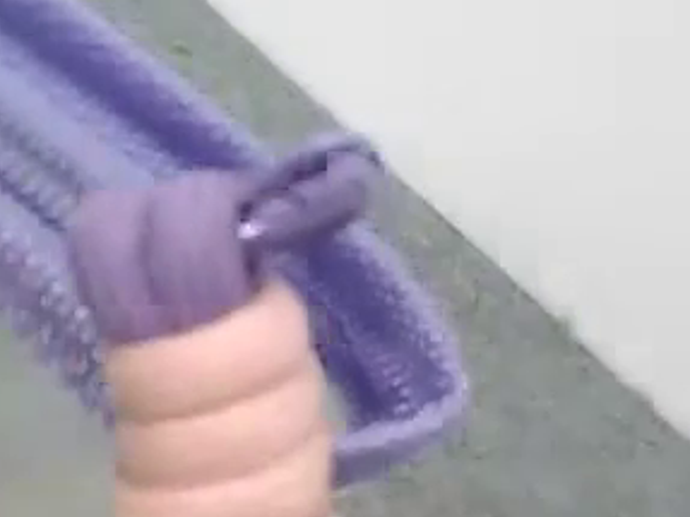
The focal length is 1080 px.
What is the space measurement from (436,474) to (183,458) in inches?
13.30

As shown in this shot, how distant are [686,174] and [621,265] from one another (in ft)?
0.17

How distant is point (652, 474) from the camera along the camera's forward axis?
1.565 feet

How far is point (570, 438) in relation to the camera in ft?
1.53

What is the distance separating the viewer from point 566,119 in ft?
1.68

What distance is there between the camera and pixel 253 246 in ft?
0.26

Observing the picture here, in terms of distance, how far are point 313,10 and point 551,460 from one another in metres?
0.26

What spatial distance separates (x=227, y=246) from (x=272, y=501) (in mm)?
19

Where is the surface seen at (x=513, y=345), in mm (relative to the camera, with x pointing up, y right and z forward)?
(-40, 78, 500)

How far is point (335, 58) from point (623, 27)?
0.481ft

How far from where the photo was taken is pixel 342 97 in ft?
1.86

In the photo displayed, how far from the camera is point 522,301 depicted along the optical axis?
53.3 centimetres

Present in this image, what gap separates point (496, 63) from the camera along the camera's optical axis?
52.0 centimetres

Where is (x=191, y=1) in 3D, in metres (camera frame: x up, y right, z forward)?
(0.134, -0.081, 0.595)

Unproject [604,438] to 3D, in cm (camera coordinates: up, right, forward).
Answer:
(-8.1, 11.7, 48.0)

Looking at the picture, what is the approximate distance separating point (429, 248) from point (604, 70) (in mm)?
113

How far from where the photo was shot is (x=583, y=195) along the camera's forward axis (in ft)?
1.70

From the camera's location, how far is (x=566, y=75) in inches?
19.89
